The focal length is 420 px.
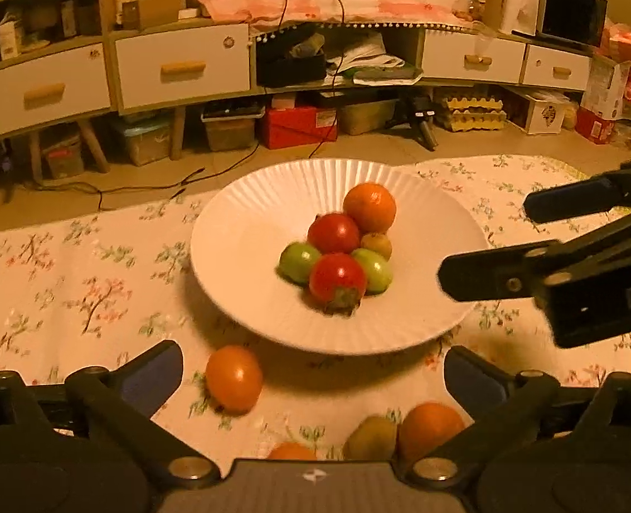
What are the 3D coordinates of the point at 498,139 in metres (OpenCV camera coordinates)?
(0.686, -0.436, 1.410)

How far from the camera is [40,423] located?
2.48 inches

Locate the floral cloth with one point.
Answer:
(20, 282)

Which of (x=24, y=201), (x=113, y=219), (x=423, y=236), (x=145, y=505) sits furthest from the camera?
(x=24, y=201)

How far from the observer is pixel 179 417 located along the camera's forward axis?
0.216m

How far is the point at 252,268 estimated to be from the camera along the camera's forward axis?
0.941ft

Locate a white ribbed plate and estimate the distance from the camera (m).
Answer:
(243, 255), 0.294 m

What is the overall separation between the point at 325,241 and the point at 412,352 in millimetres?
99

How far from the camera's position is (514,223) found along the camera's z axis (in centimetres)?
37.2

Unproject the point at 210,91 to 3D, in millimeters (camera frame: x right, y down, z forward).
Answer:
(-288, -453, 1057)

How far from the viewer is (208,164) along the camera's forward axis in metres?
1.156

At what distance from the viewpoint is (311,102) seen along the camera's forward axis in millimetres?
1216

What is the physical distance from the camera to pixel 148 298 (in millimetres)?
285

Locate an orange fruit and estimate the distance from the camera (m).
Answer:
(234,377), 0.215 m

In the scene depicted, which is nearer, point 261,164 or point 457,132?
point 261,164

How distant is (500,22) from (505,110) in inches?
15.23

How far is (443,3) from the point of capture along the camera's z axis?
1.329m

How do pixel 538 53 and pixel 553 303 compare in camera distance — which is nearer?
pixel 553 303

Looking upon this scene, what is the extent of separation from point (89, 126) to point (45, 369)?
101.4 centimetres

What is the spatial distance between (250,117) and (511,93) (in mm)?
1043

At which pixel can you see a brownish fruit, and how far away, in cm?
[371,438], 19.5 cm
